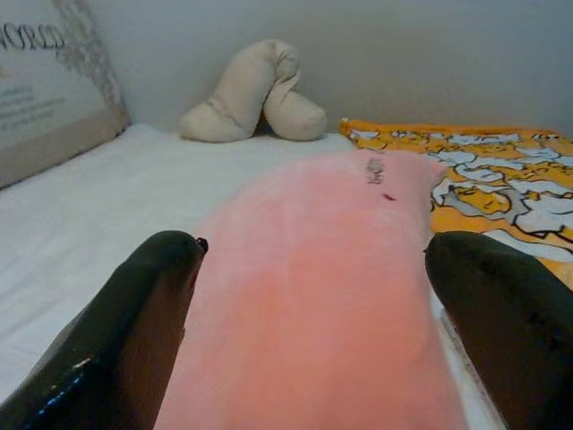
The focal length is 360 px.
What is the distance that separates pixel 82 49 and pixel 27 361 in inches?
38.50

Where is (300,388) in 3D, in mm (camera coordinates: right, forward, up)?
(6, 156, -75)

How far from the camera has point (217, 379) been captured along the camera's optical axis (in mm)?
172

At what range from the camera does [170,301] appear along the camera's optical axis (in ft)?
0.267

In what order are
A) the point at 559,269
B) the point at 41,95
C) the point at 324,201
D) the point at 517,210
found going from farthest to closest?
the point at 41,95 > the point at 517,210 > the point at 559,269 > the point at 324,201

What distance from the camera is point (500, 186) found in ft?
2.423

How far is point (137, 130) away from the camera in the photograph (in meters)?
1.189

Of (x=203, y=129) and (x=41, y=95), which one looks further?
(x=203, y=129)

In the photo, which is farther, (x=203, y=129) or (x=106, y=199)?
(x=203, y=129)

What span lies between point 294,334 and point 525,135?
1.296 meters

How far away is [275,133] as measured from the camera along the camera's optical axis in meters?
1.137

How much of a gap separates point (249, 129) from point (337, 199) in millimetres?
902

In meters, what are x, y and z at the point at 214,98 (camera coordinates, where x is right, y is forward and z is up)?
(-0.219, 1.116, 0.358)

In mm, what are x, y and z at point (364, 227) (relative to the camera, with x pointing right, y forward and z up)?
(52, 238, -9)

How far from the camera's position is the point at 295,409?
0.151 metres

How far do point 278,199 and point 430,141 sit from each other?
938 millimetres

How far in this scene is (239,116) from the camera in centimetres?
109.3

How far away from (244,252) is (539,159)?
992 millimetres

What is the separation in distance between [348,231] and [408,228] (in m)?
0.045

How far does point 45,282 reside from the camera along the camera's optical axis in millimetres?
440

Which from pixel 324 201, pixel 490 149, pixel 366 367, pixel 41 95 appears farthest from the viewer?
pixel 490 149

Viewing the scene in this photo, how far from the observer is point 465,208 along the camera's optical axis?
63.9 cm

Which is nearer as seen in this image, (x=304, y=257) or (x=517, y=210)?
(x=304, y=257)
